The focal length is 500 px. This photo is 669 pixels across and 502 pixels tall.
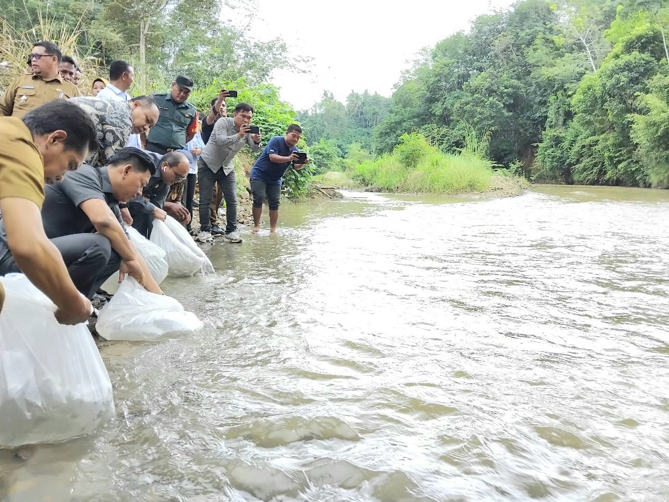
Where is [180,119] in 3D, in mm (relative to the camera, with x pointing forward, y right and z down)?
(4970, -1530, -1307)

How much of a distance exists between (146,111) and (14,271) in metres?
1.99

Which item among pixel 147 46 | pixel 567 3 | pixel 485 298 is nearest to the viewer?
pixel 485 298

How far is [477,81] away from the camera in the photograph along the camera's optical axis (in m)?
31.4

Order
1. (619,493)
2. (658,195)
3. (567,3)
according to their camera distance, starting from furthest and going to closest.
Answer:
(567,3), (658,195), (619,493)

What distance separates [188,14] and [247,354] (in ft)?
68.0

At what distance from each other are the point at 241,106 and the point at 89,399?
15.4 ft

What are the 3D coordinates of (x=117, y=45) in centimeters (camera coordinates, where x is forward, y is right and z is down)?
(1746, -755, -716)

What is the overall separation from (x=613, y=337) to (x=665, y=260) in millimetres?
2758

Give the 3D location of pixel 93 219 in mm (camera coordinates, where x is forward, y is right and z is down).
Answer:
(2326, -1120, -144)

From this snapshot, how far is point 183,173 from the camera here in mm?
3861

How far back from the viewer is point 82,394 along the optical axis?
163 centimetres

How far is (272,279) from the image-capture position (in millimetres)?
4030

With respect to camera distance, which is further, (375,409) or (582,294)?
(582,294)

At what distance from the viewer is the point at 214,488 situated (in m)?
1.41

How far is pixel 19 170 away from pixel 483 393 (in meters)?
1.78

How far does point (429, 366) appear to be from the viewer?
90.2 inches

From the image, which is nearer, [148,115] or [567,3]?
[148,115]

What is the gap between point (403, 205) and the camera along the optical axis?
1232 centimetres

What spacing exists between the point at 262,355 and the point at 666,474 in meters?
1.63

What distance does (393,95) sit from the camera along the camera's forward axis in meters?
37.4

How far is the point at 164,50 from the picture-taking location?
21.3m

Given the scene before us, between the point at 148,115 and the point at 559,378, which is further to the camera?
the point at 148,115
